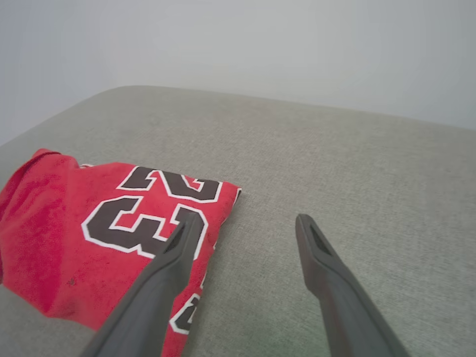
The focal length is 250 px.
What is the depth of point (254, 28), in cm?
55.1
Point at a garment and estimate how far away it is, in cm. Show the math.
Location: (80, 222)
Edges: (68, 319), (121, 163)
Size in the image = √((121 − 68)² + (319 − 163)²) = 165 px
Actual size ≈ 12.2 cm
Depth = focal length × actual size / size in the image = 250 × 12.2 / 165 = 18.5 cm
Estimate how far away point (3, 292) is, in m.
0.204
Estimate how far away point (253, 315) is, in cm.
16.8
